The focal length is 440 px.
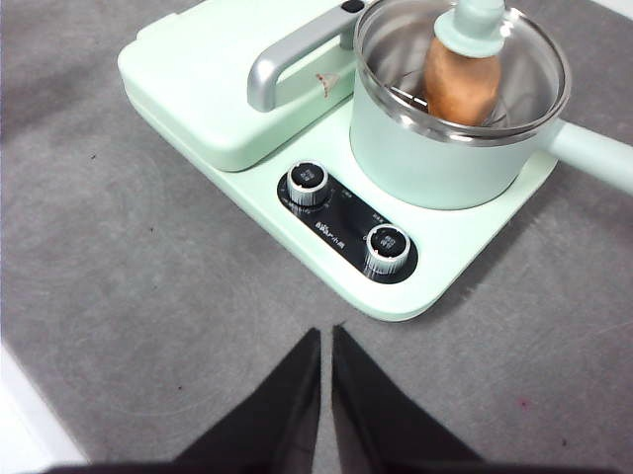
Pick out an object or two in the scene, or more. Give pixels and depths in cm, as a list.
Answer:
- potatoes (460, 85): 33.3 cm

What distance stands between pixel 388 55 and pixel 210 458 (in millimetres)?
362

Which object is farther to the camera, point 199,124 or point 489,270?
point 489,270

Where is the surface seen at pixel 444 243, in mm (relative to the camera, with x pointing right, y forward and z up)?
(95, 354, -6)

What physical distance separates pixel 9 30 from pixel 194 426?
53.8cm

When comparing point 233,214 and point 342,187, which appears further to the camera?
point 233,214

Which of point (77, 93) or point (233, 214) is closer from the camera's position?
point (233, 214)

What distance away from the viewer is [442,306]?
388 mm

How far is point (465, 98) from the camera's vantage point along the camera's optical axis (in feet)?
1.092

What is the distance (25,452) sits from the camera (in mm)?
317

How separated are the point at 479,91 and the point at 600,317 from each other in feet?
0.738

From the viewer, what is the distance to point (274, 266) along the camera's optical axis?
400 mm

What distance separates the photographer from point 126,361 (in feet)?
1.157

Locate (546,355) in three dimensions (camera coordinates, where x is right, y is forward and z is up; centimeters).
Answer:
(18.3, 36.9, -9.9)

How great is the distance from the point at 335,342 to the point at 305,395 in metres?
0.024

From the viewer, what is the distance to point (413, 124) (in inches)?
11.85

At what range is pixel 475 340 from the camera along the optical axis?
1.226 feet

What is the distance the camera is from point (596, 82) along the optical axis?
540 millimetres
